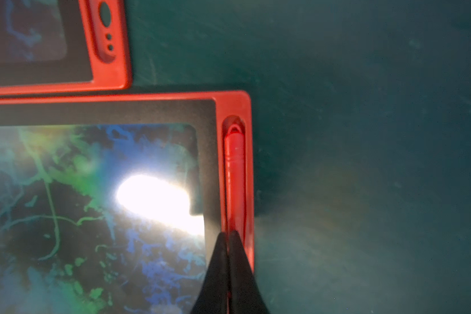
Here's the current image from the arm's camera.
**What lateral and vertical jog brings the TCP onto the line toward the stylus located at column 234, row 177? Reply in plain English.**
The move is 0.4 cm right and 3.6 cm up.

